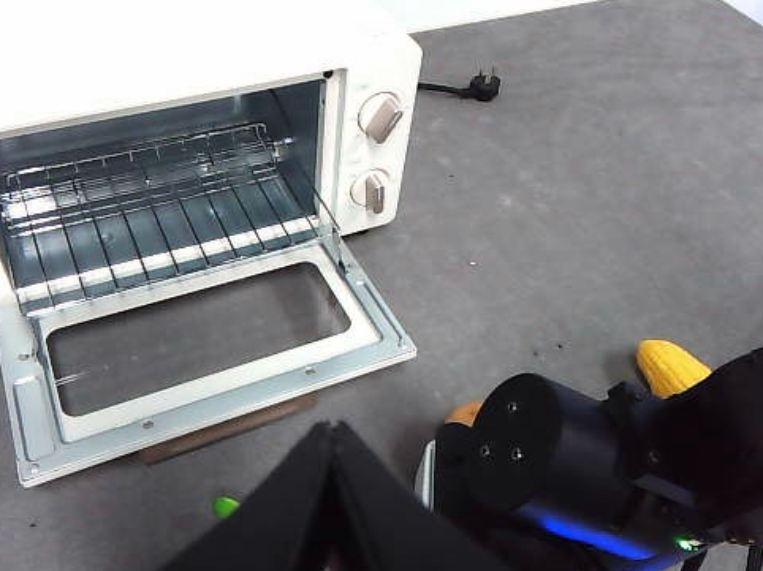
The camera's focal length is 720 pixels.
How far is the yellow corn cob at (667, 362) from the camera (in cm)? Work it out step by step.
Real span ≈ 3.7 cm
Opposite edges: (646, 375), (687, 351)
Span in the image = √((687 − 646)² + (375 − 351)²) = 48 px
Distance from the camera = focal length × real span ÷ span in the image = 720 × 3.7 ÷ 48 = 55.5 cm
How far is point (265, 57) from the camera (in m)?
0.511
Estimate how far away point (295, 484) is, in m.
0.103
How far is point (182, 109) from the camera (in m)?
0.683
